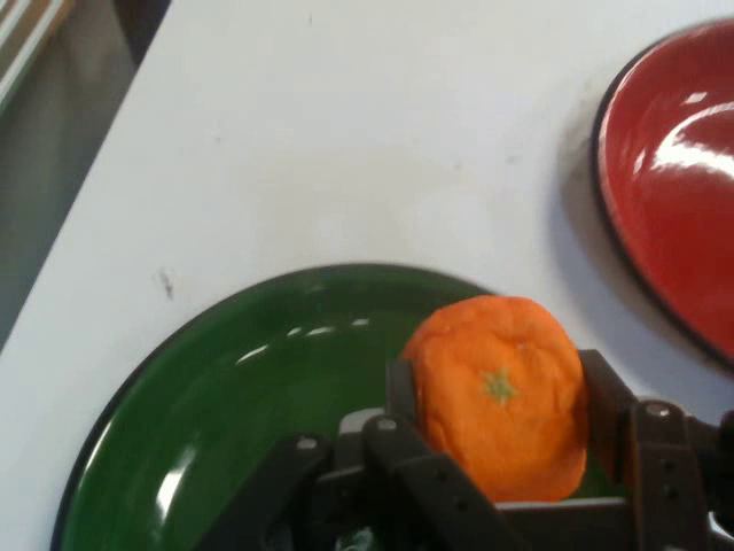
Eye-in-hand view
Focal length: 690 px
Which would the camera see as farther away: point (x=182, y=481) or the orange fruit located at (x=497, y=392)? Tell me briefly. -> The farther one is point (x=182, y=481).
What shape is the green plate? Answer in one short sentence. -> The green plate is round.
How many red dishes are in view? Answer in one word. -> One
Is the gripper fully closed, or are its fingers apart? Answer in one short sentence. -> The gripper's fingers are apart, with an orange fruit between them.
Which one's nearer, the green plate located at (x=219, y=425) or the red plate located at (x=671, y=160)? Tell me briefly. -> The green plate is closer.
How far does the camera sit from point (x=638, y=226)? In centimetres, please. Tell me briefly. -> That's 35.1 centimeters.
